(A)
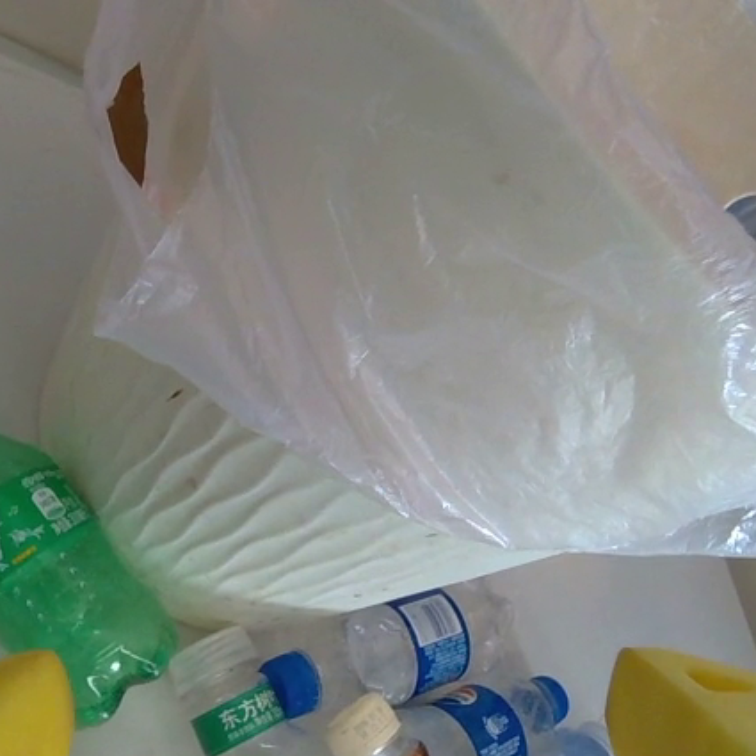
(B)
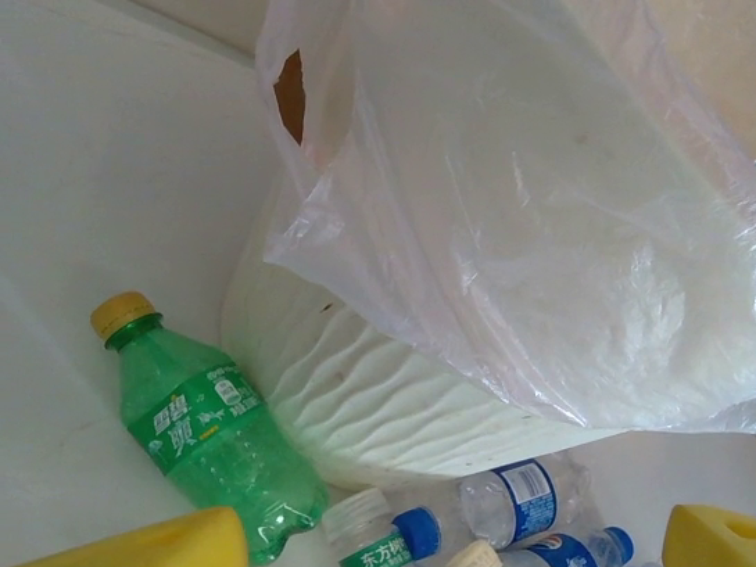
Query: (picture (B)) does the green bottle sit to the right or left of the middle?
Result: left
